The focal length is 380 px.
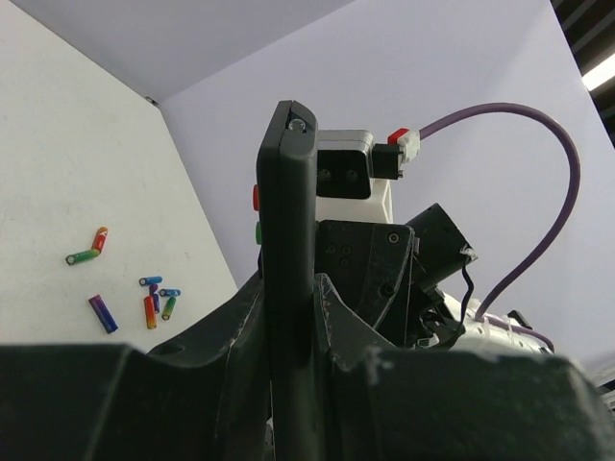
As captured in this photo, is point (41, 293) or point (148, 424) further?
point (41, 293)

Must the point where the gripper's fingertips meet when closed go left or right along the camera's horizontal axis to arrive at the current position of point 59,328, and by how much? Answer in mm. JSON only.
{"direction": "left", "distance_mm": 221}

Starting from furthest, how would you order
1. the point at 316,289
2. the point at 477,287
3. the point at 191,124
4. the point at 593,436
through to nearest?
the point at 191,124 > the point at 477,287 > the point at 316,289 > the point at 593,436

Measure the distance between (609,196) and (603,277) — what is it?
17.3cm

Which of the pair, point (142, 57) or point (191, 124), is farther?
point (191, 124)

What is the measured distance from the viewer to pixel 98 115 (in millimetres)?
593

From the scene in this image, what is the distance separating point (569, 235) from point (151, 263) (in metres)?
0.830

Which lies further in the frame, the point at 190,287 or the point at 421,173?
the point at 421,173

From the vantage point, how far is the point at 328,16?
2.906 feet

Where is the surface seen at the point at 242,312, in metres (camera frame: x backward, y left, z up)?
(-0.098, 0.016, -0.020)

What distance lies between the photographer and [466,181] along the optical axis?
82.9 centimetres

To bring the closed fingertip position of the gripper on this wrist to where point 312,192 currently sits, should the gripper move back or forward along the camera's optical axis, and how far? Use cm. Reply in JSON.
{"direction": "back", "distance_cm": 5.9}

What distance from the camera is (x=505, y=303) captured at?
0.819 metres

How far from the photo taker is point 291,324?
0.301 ft

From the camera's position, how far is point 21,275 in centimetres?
33.0

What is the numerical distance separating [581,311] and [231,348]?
943 millimetres

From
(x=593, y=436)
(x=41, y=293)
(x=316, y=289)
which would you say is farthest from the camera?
(x=41, y=293)

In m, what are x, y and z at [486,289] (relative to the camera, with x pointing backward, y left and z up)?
(-0.819, -0.395, -0.119)

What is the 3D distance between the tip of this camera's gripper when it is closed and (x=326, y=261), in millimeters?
88

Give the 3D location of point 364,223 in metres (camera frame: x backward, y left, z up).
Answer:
(-0.237, -0.037, 0.007)

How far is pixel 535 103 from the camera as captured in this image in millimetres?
818

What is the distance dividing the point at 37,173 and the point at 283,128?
0.423 m

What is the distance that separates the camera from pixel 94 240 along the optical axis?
0.445 meters

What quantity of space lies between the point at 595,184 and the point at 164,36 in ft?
3.083

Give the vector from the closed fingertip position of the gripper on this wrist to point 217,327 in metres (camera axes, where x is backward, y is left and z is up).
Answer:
(0.061, 0.016, -0.005)

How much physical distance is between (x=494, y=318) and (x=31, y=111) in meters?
0.588

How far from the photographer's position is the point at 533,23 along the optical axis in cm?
82.6
